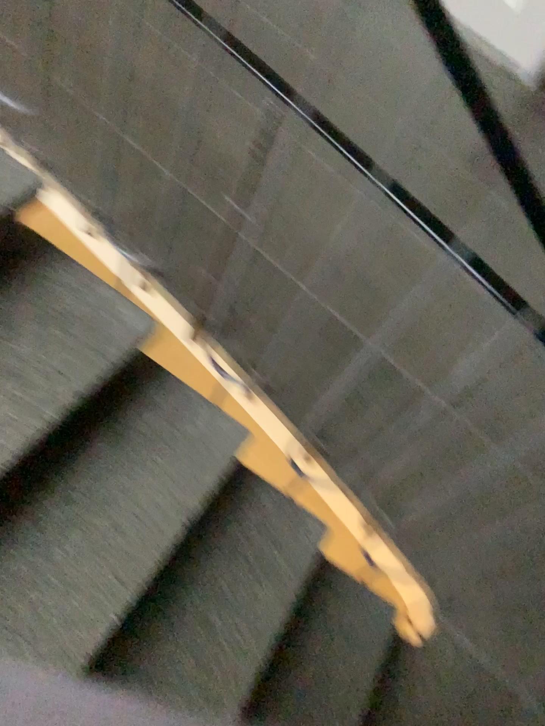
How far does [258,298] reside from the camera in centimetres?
224

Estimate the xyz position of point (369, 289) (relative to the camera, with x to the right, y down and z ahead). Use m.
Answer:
(0.40, -0.27, 2.46)

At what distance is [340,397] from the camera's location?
6.57 ft

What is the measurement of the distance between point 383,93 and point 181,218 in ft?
5.81

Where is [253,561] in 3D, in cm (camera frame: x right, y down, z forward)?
(-4, 47, 137)

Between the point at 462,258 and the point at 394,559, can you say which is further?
the point at 462,258

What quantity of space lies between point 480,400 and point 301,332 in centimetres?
75

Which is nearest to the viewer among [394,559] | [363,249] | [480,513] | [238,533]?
[238,533]

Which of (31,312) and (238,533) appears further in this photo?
(238,533)

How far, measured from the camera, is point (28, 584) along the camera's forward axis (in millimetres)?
1056

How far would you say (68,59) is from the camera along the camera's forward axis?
257 cm

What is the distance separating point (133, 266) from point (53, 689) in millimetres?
1132

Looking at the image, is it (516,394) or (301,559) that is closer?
(301,559)

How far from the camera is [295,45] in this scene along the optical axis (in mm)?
3330

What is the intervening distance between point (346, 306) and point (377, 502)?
82cm

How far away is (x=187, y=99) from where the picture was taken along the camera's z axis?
2.75m

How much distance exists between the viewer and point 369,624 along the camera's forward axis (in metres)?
1.53

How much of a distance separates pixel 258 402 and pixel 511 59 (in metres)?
3.21

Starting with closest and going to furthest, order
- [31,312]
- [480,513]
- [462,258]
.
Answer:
[31,312] < [480,513] < [462,258]

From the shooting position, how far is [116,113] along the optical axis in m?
2.63

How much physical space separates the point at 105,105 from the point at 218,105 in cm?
53

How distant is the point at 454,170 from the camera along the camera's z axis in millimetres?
3199

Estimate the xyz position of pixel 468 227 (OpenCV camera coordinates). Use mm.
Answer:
(960, -629, 2924)
